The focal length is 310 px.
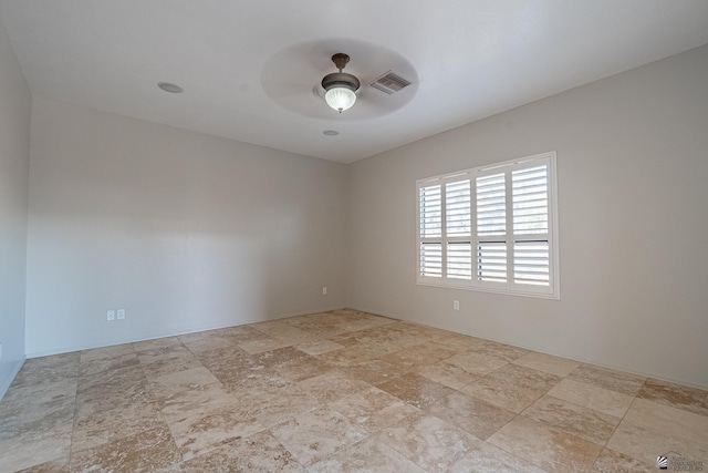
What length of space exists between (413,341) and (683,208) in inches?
111

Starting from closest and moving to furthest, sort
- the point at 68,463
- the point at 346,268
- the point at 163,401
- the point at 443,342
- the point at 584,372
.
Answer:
the point at 68,463 → the point at 163,401 → the point at 584,372 → the point at 443,342 → the point at 346,268

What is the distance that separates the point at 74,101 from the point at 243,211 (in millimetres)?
2253

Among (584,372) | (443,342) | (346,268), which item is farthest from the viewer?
(346,268)

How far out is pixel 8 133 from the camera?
8.41 feet

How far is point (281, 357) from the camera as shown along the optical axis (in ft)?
11.0

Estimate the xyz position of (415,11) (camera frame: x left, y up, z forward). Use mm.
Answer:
(-431, 1575, 2189)

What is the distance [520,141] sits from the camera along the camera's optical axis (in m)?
3.62

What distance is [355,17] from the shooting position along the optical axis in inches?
87.7

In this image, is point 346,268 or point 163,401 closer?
point 163,401

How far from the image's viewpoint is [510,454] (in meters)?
1.75

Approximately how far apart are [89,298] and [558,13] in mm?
5247

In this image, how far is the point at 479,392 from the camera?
2.51 meters

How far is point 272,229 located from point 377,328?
2.30m

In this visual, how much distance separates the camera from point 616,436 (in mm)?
1914

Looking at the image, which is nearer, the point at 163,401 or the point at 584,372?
the point at 163,401

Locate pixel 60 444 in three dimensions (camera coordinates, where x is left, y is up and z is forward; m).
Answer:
(1.73, -1.22, 1.83)

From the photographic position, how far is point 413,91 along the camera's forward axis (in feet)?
10.6

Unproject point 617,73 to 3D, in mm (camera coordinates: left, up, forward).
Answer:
(-2496, 1539, 2953)

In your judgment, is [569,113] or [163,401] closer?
[163,401]

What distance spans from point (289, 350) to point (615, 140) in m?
3.96

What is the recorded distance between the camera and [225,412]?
2197mm

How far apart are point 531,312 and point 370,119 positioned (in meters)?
2.98
